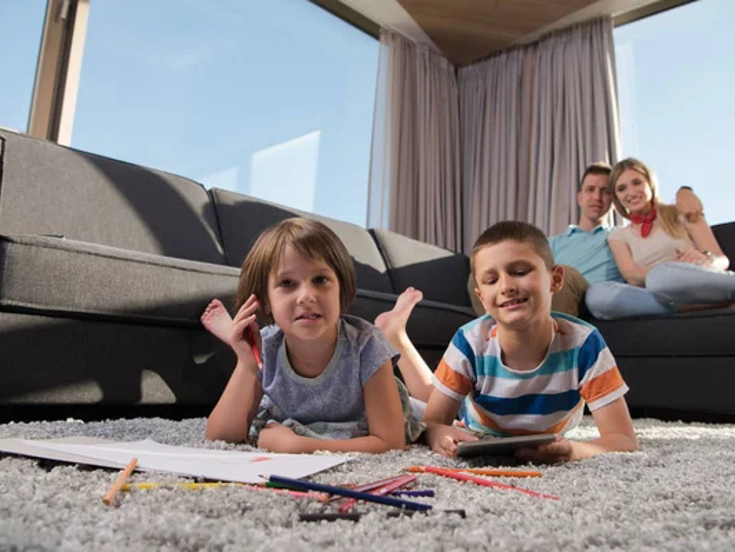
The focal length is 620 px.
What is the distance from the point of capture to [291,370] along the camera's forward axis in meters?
1.10

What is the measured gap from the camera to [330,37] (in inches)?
158

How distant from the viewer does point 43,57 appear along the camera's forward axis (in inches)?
103

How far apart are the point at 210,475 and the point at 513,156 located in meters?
3.84

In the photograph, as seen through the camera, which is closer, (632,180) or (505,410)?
(505,410)

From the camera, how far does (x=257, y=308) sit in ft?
3.47

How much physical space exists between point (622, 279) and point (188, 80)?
2.32 m

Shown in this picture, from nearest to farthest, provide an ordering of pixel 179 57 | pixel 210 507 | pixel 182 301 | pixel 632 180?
1. pixel 210 507
2. pixel 182 301
3. pixel 632 180
4. pixel 179 57

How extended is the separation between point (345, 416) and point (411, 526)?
0.62 metres

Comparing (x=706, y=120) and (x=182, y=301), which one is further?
(x=706, y=120)

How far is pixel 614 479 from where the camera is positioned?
76cm

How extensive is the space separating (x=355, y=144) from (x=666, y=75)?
6.46ft

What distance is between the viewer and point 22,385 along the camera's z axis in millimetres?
1282

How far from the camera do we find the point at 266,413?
1.18 m

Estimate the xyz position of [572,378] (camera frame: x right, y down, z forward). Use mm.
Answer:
(384, 192, 1146)

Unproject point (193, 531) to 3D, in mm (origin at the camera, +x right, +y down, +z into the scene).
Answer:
(-126, 186, 449)

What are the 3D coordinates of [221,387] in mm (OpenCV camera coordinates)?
(-373, 284, 1580)

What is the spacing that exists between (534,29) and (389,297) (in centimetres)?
293

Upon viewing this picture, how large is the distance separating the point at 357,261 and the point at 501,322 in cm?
149

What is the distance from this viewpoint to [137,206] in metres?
1.92

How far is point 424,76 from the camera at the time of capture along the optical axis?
432 centimetres

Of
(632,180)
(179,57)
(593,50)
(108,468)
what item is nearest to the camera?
(108,468)
